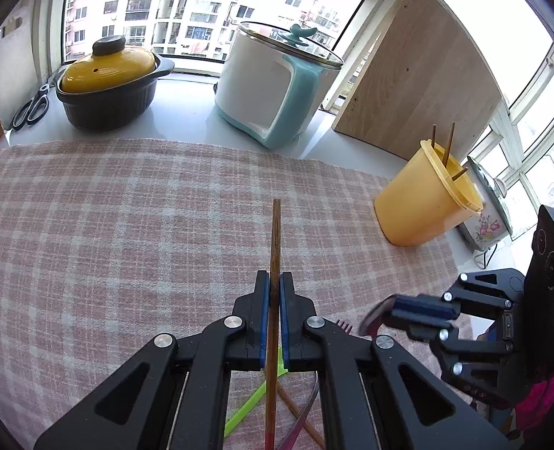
[request] Estimate how far from the lens the spot at pixel (421,278) is. Measure in centimeters. A rough figure will do.
[reply] 31 centimeters
[request] How far away does the spot at pixel (296,159) sit from the point where this was shot? Measure in centimeters. A rough figure will do.
[reply] 33 centimeters
[request] Which is at less depth: the spot at pixel (209,110) or the spot at pixel (178,276)?
[reply] the spot at pixel (178,276)
[request] Length of the straight line joining the spot at pixel (158,137) and the spot at pixel (421,278)? Measure in centimeters. A rough figure will do.
[reply] 46 centimeters
[request] From this vantage point, how far off is the spot at pixel (162,75)? Measure in centimeters. A rough figure will do.
[reply] 22 centimeters
